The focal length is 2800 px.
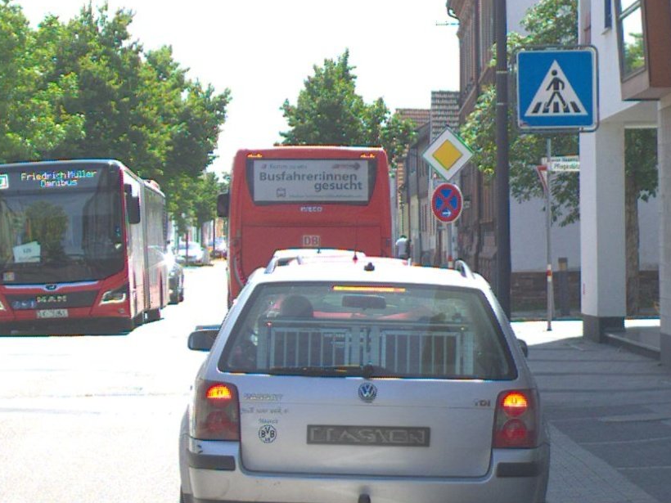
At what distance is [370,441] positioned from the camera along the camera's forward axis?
12237 millimetres

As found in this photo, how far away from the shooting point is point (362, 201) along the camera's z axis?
142 ft

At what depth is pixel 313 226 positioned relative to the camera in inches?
1697

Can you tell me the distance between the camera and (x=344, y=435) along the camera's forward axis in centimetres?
1225

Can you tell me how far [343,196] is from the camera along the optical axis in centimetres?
4313

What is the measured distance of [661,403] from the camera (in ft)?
84.5

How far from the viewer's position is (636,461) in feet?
63.7
